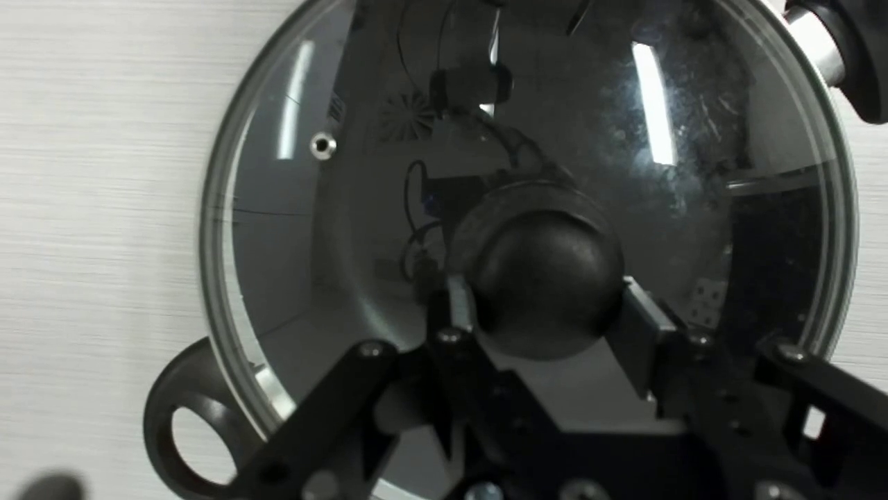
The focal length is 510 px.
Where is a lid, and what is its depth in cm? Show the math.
Location: (417, 105)
Edges: (201, 229), (842, 138)
Size in pixels = √((842 - 201)² + (229 - 138)²) = 647 px
True size ≈ 26.2 cm
Distance = focal length · true size / size in pixels = 510 · 26.2 / 647 = 20.7 cm
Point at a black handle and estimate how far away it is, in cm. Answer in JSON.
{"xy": [189, 387], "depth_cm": 23.4}
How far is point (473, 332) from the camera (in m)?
0.13
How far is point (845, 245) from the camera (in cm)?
20.5
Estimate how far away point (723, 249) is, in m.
0.21
